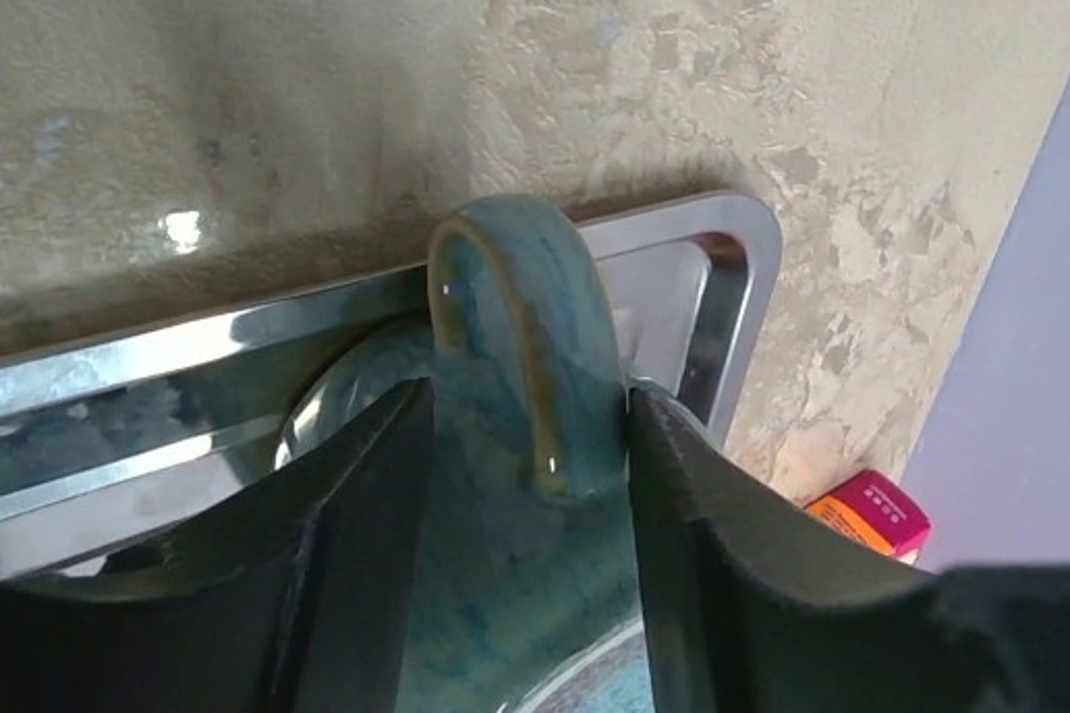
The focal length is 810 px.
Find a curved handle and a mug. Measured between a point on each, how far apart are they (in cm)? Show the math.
Curved handle: at (529, 247), depth ~ 13.0 cm
Mug: at (525, 635), depth ~ 13.1 cm
Difference in the image plane ~ 6.3 cm
Depth difference = 13.1 - 13.0 = 0.1 cm
Distance = sqrt(difference in the image plane**2 + depth difference**2) = sqrt(6.3**2 + 0.1**2) = 6.3 cm
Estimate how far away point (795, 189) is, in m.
0.249
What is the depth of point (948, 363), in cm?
39.9
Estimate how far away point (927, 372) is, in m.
0.389
